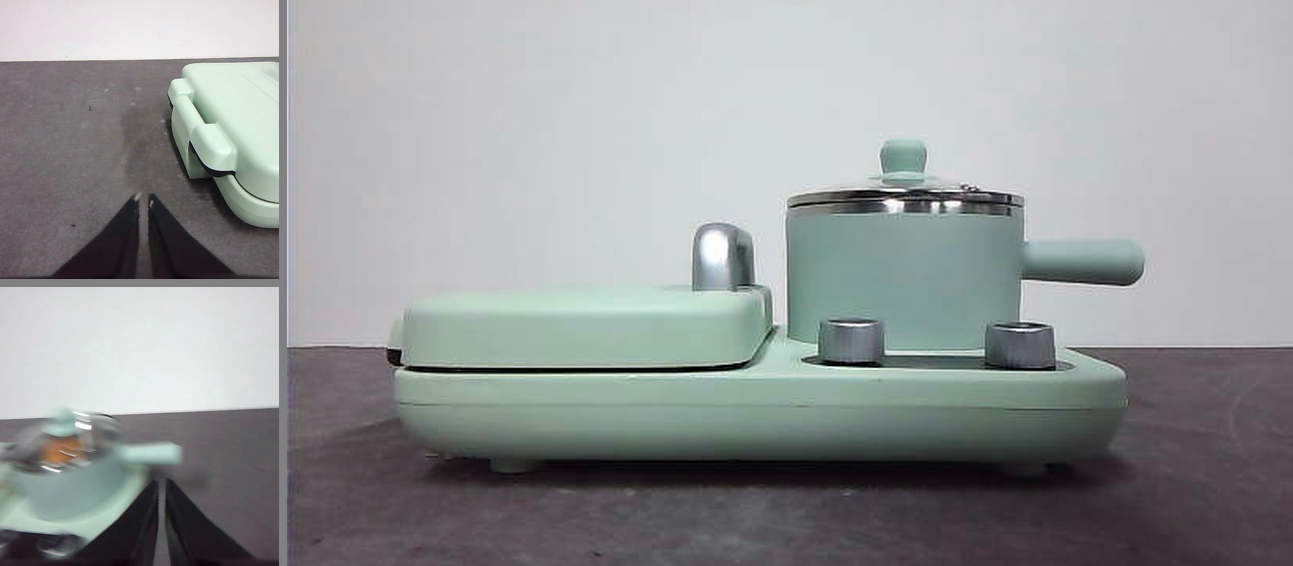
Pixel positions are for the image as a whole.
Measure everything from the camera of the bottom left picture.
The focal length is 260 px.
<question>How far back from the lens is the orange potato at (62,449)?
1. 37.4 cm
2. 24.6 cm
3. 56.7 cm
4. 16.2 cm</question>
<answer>1.</answer>
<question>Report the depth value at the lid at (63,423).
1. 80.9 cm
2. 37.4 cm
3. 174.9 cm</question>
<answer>2.</answer>
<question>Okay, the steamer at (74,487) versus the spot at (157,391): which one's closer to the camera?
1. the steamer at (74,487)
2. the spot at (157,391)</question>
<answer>1.</answer>
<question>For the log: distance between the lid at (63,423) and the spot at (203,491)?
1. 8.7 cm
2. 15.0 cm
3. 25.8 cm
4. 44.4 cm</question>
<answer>3.</answer>
